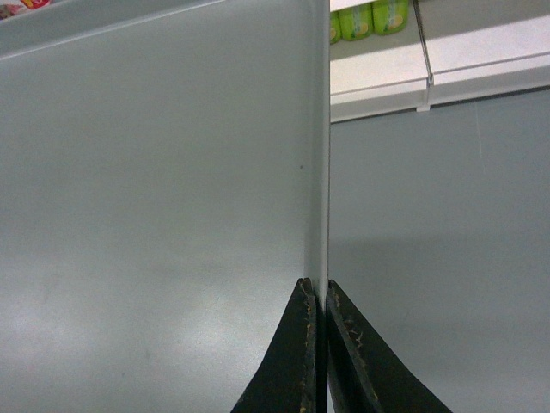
> So how far away from us is the point at [425, 64] in this picture?
Roughly 0.945 metres.
> How far away from the viewer does the point at [290, 127] sit?
Roughly 0.129 metres.
> What's the depth to the point at [1, 314]?
Roughly 0.138 metres.
> Find the depth of the point at [357, 363].
Roughly 0.066 metres.
> Could you estimate how far the point at [151, 44] is from the camera?
Roughly 0.170 metres.
